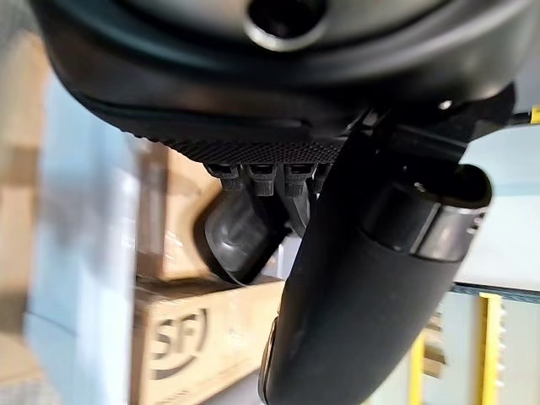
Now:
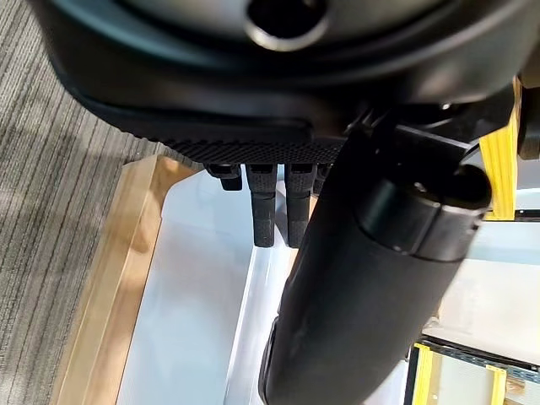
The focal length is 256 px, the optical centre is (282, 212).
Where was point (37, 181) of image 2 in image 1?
out of view
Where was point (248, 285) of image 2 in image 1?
hidden
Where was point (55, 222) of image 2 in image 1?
out of view
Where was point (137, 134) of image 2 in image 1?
on the gripper
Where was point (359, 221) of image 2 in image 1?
on the gripper
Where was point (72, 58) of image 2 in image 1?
on the gripper
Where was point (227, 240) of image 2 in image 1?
hidden
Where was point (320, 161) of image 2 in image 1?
on the gripper
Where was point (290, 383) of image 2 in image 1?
on the gripper
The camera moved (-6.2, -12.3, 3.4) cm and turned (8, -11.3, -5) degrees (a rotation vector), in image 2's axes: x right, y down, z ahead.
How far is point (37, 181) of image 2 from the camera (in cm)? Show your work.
In image 1: out of view, so can't triangulate
Depth by eye ≈ 40.7 cm
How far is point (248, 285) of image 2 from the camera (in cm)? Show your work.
In image 1: hidden, so can't triangulate
Depth by eye ≈ 19.8 cm
